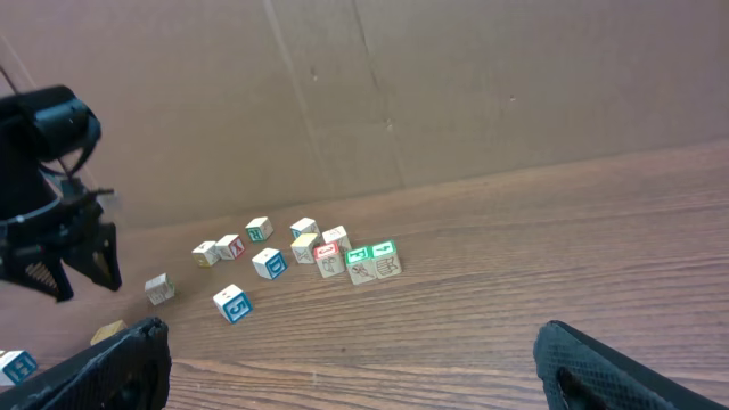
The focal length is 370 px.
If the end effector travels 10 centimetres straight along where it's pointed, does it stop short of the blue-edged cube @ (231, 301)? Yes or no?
Yes

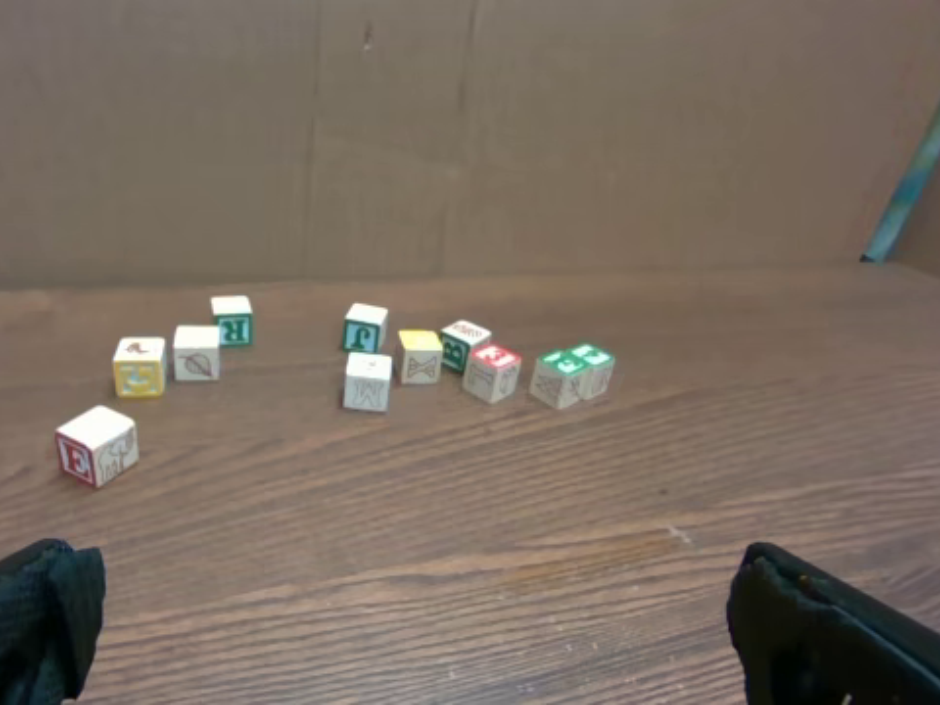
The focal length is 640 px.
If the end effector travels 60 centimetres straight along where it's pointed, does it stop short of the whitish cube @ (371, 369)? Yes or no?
No

